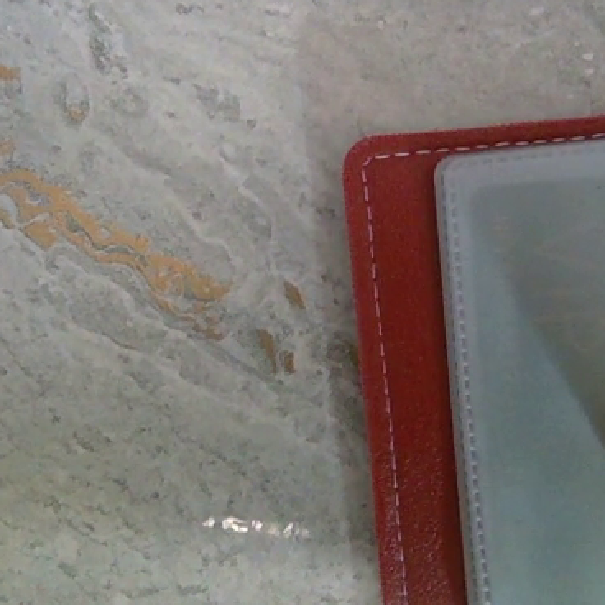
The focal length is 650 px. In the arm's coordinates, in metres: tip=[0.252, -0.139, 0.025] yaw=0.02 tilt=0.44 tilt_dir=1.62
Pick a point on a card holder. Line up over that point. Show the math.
Card holder: pixel (400, 360)
Going straight down, the gripper lands at: (311, 427)
Gap right in the image ≈ 0.014 m
Gap up in the image ≈ 0.012 m
Image right, in the arm's axes = (cos(yaw), sin(yaw)) = (cos(0.02), sin(0.02)) = (1.000, 0.020)
Image up, in the arm's axes = (-sin(yaw), cos(yaw)) = (-0.020, 1.000)
Move = gap right × image right + gap up × image up = 0.014 × (1.000, 0.020) + 0.012 × (-0.020, 1.000) = (0.014, 0.012) m
Target = tip + move = (0.252, -0.139) + (0.014, 0.012) = (0.266, -0.127) m
Distance to move = √(0.014² + 0.012²) = 0.018 m
Already lined up (within 0.02 m)? 0.018 < 0.02, so yes
